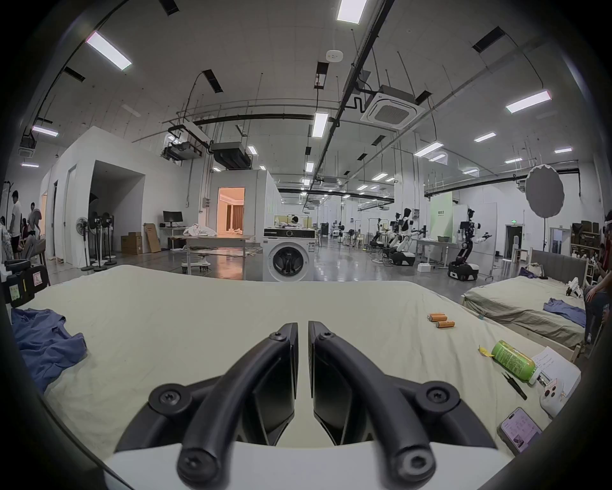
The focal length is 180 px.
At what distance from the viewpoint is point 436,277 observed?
10.659 ft

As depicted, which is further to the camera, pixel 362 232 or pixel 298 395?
pixel 362 232

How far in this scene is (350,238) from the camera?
7836 mm

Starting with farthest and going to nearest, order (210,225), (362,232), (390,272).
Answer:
(362,232) > (210,225) > (390,272)

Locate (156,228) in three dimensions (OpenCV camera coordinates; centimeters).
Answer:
(-473.3, -52.5, 444.7)

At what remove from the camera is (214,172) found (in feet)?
21.176

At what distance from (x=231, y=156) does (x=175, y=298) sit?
19.940 ft

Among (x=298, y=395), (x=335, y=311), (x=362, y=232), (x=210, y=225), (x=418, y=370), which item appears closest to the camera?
(x=298, y=395)

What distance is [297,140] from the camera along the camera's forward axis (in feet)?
25.361

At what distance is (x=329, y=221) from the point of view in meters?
8.169

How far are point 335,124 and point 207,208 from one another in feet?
18.270

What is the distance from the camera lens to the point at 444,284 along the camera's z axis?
106.56 inches

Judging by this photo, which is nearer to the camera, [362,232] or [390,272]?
[390,272]

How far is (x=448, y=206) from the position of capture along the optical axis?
3.961m

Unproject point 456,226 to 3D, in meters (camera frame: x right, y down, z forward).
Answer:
(4.112, -0.525, 3.844)

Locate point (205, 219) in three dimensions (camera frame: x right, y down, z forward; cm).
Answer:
(-396.3, -101.8, 640.3)

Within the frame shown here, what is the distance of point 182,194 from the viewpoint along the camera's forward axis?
18.590 feet

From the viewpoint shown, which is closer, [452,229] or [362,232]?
[452,229]

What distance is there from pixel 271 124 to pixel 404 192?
611.6 centimetres

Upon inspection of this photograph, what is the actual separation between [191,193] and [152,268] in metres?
4.007

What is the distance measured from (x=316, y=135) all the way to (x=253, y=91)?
9.030 feet

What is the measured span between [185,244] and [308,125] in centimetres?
668.0

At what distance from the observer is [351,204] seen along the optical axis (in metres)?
8.065
